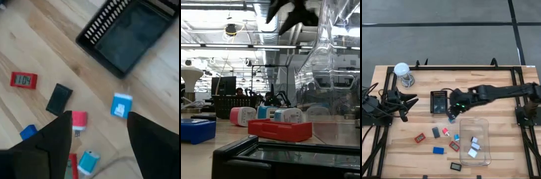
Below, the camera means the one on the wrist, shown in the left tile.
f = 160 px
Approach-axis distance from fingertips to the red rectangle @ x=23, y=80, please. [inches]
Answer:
10.1
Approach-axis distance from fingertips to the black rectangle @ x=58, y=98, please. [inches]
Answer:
8.2
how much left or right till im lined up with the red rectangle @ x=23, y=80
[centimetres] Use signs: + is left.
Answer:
+15.2
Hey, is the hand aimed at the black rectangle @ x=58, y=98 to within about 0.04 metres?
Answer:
nope
